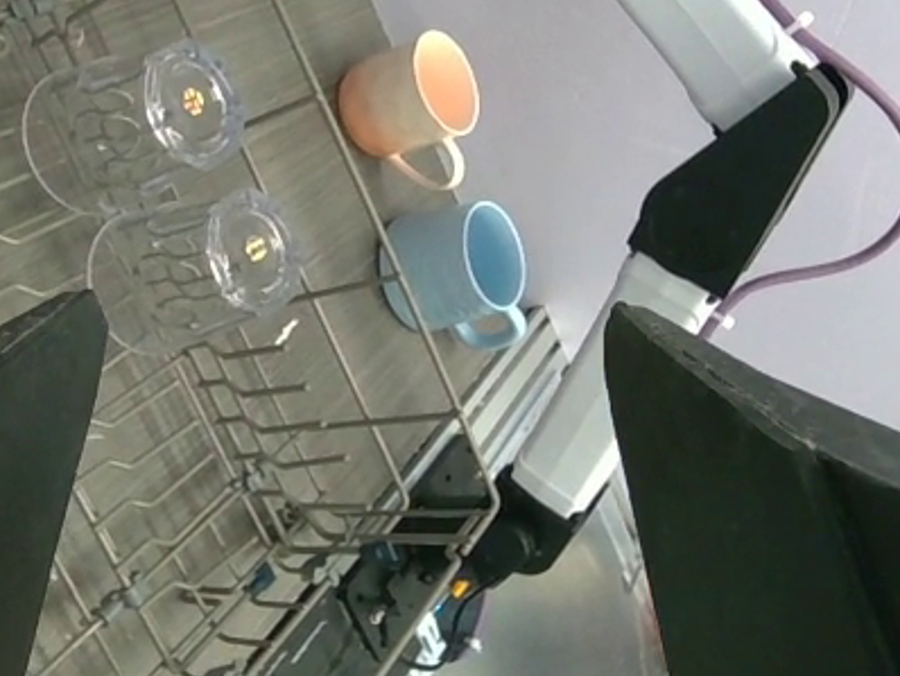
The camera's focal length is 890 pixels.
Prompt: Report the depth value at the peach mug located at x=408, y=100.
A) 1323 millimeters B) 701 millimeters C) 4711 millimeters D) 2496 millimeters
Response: B

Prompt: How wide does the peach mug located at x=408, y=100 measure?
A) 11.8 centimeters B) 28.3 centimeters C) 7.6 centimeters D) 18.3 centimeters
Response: A

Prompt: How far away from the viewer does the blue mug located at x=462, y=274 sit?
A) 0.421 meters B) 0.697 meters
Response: B

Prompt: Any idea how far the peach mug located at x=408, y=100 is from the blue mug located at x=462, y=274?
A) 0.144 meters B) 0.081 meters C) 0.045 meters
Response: A

